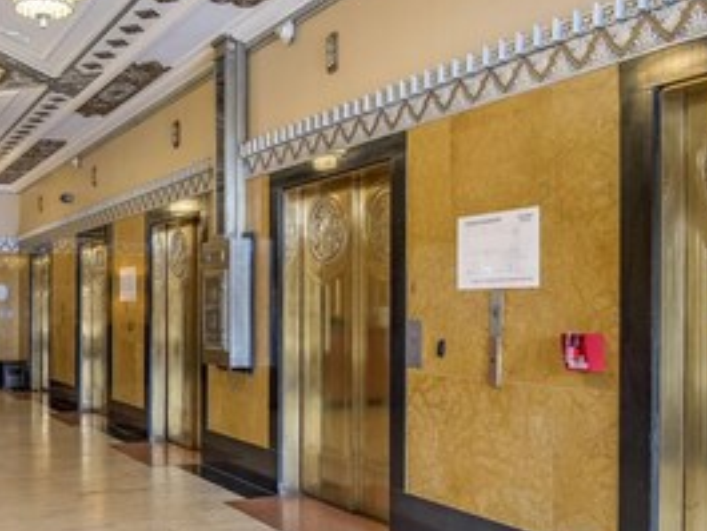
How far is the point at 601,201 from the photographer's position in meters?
4.18

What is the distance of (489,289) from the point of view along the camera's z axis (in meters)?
4.75

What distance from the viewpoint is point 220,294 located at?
714 centimetres

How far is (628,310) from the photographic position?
13.2ft

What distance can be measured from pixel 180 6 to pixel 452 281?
340 centimetres

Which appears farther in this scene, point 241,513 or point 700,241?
point 241,513

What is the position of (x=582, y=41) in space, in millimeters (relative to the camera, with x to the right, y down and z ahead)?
(1011, -994, 4321)

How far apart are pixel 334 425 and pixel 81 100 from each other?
527 centimetres

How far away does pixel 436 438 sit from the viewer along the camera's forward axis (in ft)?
16.8

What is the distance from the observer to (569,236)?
170 inches

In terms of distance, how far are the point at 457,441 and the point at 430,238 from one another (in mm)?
1170

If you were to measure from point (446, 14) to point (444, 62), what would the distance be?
0.27 metres

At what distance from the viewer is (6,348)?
16.1m

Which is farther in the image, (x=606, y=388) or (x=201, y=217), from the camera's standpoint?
(x=201, y=217)

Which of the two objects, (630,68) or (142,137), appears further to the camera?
(142,137)

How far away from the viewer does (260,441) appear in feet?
23.2

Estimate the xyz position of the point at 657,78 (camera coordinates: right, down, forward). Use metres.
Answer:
(1.23, -0.75, 3.96)

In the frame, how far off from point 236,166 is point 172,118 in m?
2.11

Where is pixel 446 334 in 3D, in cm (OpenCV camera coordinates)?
(51, 41, 507)

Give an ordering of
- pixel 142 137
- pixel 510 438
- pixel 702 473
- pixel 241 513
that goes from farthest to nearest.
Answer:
1. pixel 142 137
2. pixel 241 513
3. pixel 510 438
4. pixel 702 473

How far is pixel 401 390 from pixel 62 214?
9.24 m

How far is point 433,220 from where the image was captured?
5.20 meters

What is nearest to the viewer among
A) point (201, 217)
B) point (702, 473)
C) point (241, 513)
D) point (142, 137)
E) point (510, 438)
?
point (702, 473)
